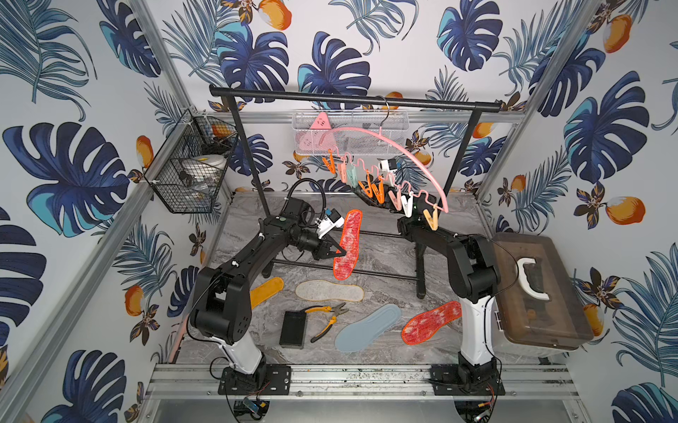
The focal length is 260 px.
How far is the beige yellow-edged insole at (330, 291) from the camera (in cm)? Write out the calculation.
Edges: (295, 290), (364, 292)
Actual span: about 24.5 cm
Span in the image = sqrt((364 - 295)^2 + (292 - 290)^2) = 69 px
Depth = focal length * actual span / span in the image = 260 * 24.5 / 69 = 92.3 cm
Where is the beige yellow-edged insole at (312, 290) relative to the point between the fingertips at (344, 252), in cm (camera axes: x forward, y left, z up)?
12.0, 11.3, -14.7
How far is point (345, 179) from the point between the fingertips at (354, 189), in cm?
4.6
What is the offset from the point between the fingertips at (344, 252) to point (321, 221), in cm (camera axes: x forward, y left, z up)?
-5.9, 6.8, 9.5
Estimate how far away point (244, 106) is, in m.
0.944
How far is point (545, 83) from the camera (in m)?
0.847
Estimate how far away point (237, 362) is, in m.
0.589
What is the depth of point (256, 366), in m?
0.654
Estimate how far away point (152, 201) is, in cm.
77.8
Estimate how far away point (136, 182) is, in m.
0.711
